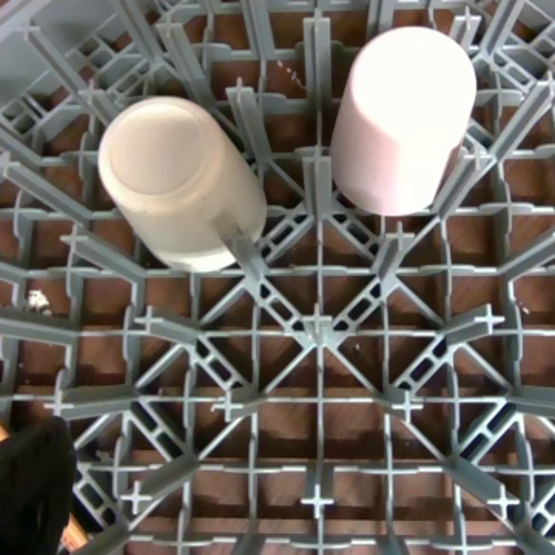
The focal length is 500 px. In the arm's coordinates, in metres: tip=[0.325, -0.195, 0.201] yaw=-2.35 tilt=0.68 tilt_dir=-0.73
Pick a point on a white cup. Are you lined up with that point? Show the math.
White cup: at (178, 176)
Where the gripper would land if lowered vertically: (326, 420)
Offset right in the image ≈ -0.064 m
Offset up in the image ≈ 0.104 m
Image right, in the arm's axes = (cos(yaw), sin(yaw)) = (cos(-2.35), sin(-2.35)) = (-0.703, -0.711)
Image up, in the arm's axes = (-sin(yaw), cos(yaw)) = (0.711, -0.703)
Move = offset right · image right + offset up · image up = -0.064 · (-0.703, -0.711) + 0.104 · (0.711, -0.703) = (0.119, -0.028) m
New position = tip + move = (0.325, -0.195) + (0.119, -0.028) = (0.444, -0.223) m
Length of the move = √(0.119² + (-0.028)²) = 0.122 m
Lined up (within 0.02 m)? 0.122 ≥ 0.02, so no
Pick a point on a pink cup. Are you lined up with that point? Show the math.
Pink cup: at (403, 117)
Where the gripper would land if lowered vertically: (326, 420)
Offset right in the image ≈ 0.035 m
Offset up in the image ≈ 0.131 m
Image right, in the arm's axes = (cos(yaw), sin(yaw)) = (cos(-2.35), sin(-2.35)) = (-0.703, -0.711)
Image up, in the arm's axes = (-sin(yaw), cos(yaw)) = (0.711, -0.703)
Move = offset right · image right + offset up · image up = 0.035 · (-0.703, -0.711) + 0.131 · (0.711, -0.703) = (0.069, -0.117) m
New position = tip + move = (0.325, -0.195) + (0.069, -0.117) = (0.394, -0.312) m
Length of the move = √(0.069² + (-0.117)²) = 0.136 m
Lined up (within 0.02 m)? 0.136 ≥ 0.02, so no
